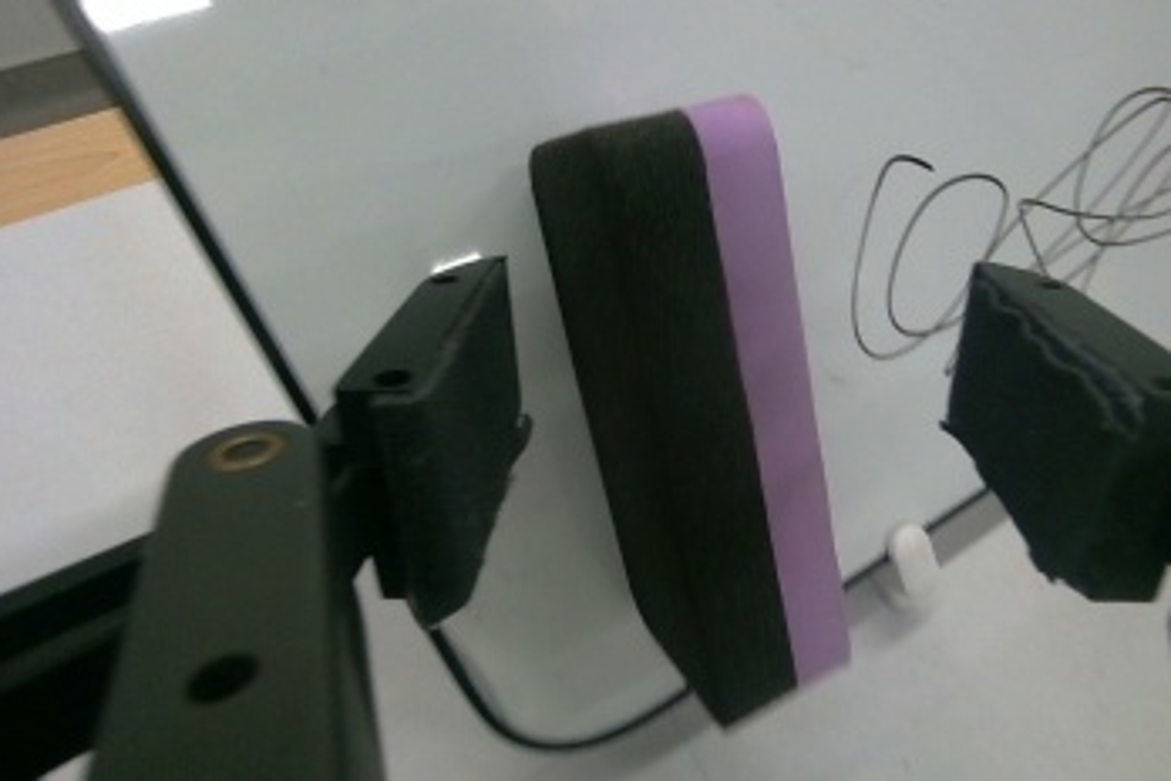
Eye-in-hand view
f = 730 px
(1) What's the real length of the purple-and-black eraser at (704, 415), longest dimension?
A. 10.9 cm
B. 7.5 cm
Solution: A
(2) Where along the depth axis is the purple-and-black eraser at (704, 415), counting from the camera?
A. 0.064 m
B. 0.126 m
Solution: B
